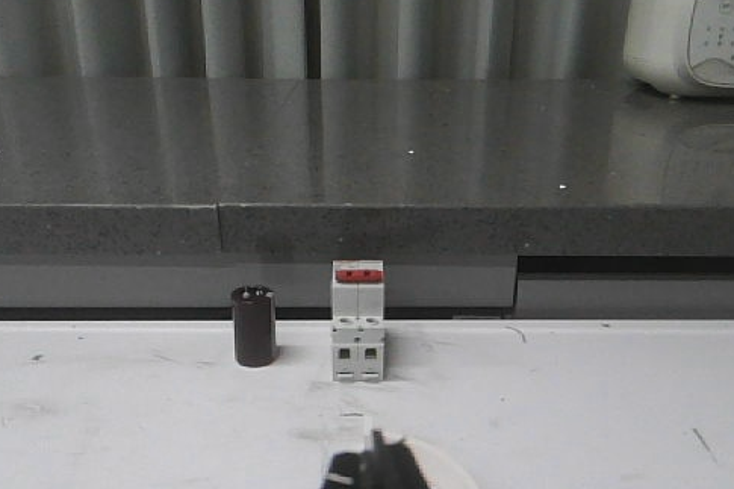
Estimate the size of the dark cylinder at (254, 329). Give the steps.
Real size ≈ 5.7 cm
Endpoints: (251, 287), (257, 367)
Apparent size = √((257 - 251)² + (367 - 287)²) = 80 px
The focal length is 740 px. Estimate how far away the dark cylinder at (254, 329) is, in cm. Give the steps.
Distance = focal length · real size / apparent size = 740 · 5.7 / 80 = 52.7 cm
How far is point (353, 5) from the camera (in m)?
1.004
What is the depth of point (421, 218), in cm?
56.0
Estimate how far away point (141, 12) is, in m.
1.040
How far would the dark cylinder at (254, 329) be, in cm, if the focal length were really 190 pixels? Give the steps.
Distance = focal length · real size / apparent size = 190 · 5.7 / 80 = 13.5 cm
